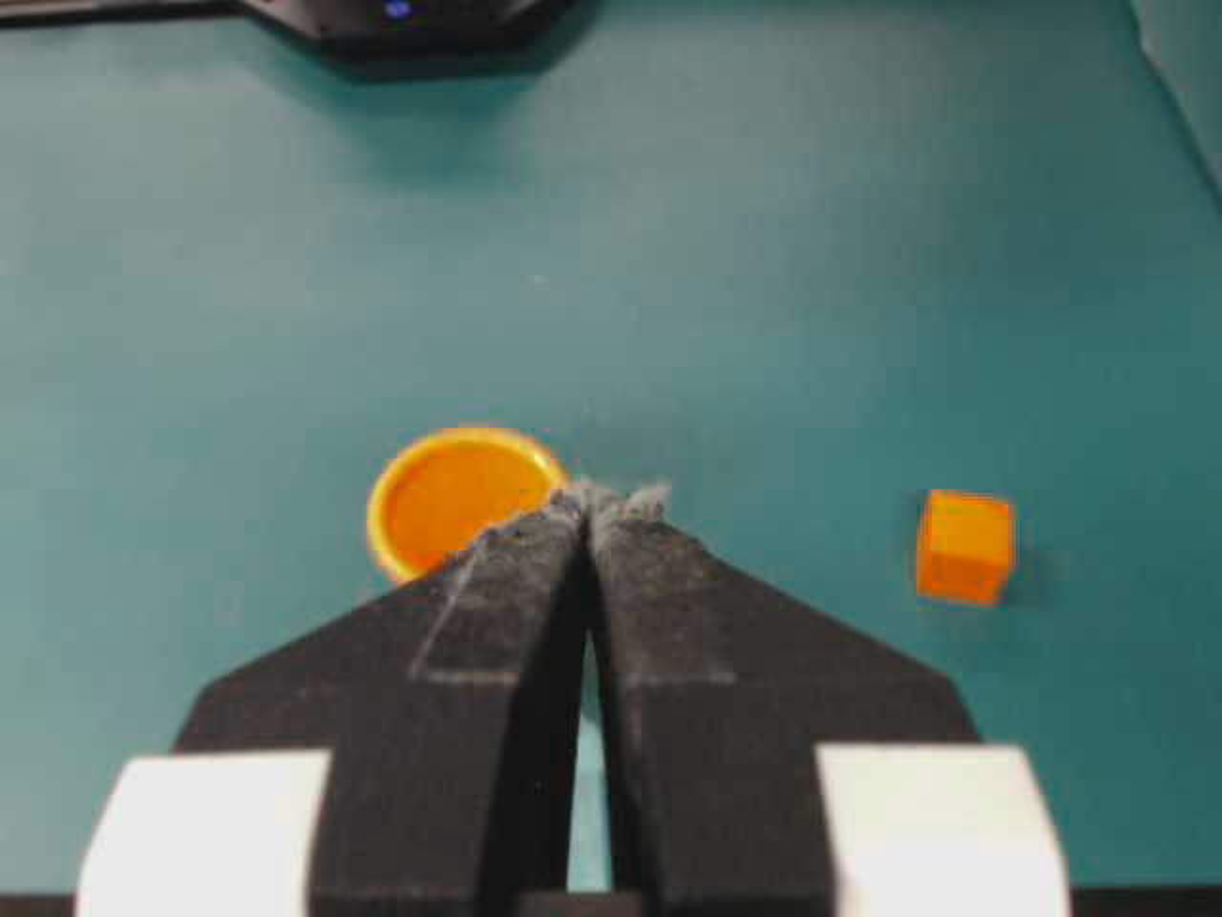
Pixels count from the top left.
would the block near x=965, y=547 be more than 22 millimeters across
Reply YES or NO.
YES
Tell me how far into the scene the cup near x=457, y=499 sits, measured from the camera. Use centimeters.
I'd say 38.6 centimeters.
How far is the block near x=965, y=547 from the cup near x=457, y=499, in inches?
Close to 6.5 inches.
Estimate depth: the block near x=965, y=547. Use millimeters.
Maybe 405 millimeters.
